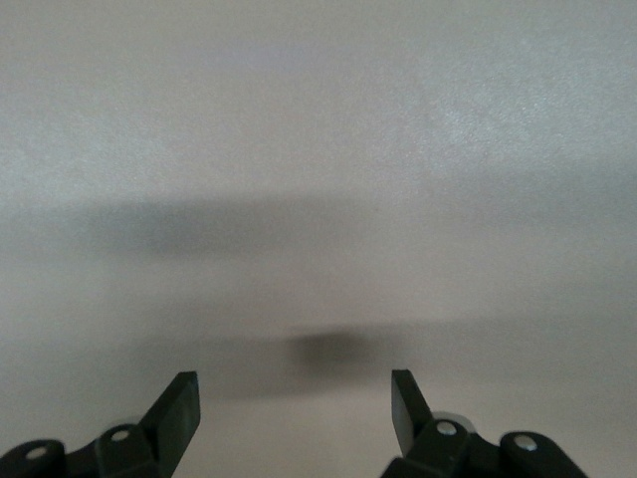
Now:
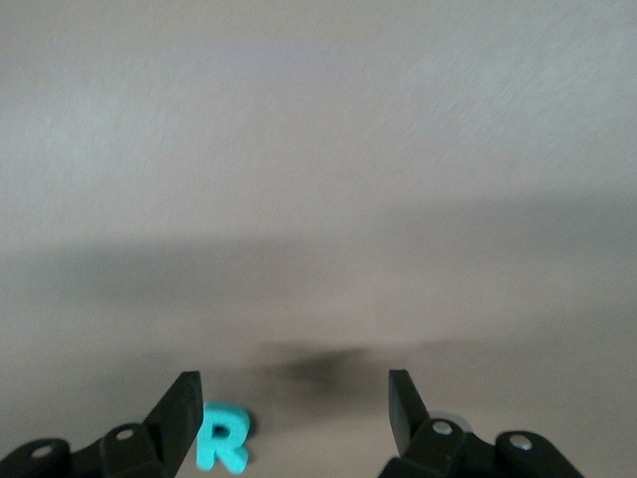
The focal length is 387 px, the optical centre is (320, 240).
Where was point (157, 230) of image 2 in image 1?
out of view
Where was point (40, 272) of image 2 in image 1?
out of view
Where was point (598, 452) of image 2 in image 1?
out of view
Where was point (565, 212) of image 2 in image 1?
out of view
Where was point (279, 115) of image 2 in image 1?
out of view
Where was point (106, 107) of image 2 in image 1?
out of view
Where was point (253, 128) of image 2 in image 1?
out of view
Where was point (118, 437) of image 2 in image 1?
on the gripper
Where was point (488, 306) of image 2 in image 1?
out of view
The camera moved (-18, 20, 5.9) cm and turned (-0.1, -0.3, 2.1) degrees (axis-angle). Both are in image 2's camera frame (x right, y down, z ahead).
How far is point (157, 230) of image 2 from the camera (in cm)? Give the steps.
In image 1: out of view, so can't triangulate
Depth by eye ≈ 18.8 cm
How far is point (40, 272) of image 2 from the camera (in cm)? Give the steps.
In image 1: out of view, so can't triangulate
Depth by eye ≈ 19.6 cm
